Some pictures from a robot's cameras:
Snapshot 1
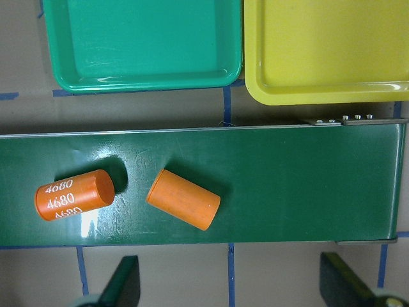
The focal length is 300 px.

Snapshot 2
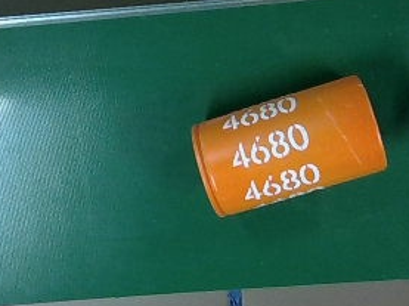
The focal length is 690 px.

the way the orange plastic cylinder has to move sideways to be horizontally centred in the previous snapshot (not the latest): right.
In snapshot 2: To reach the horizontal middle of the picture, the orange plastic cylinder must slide left.
